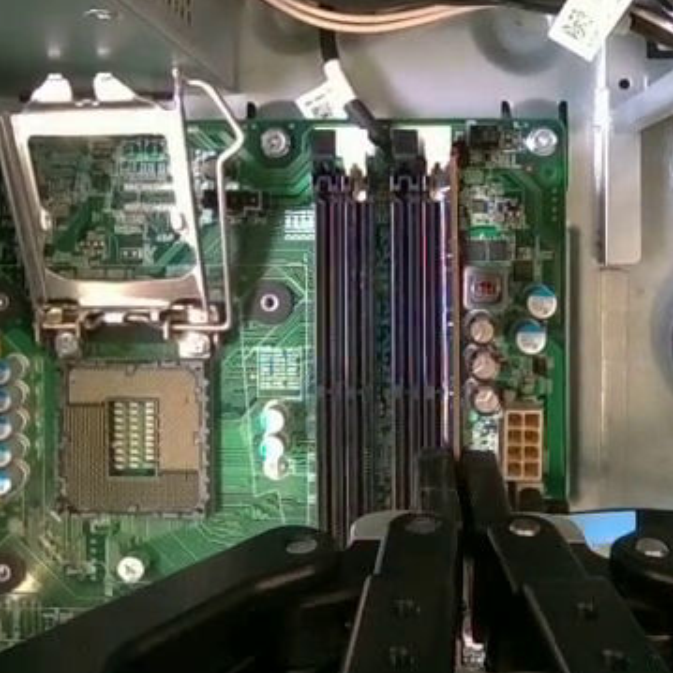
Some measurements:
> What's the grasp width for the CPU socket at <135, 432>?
About 4.0 centimetres
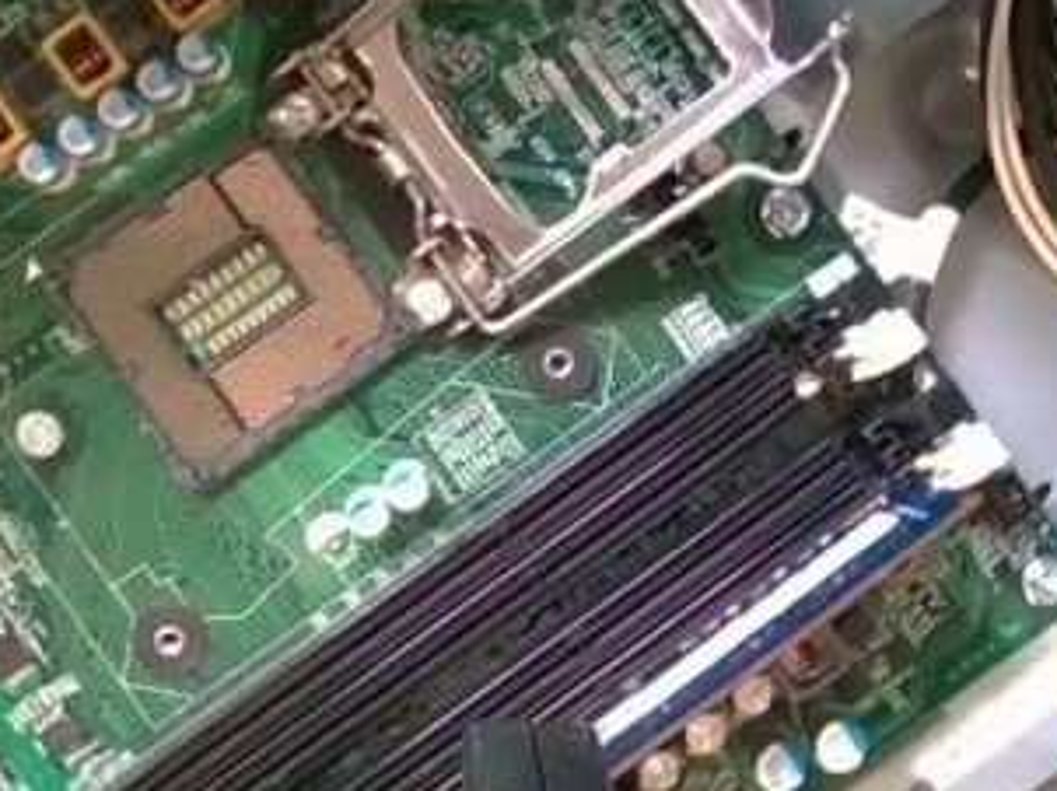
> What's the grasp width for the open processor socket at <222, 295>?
About 4.0 centimetres
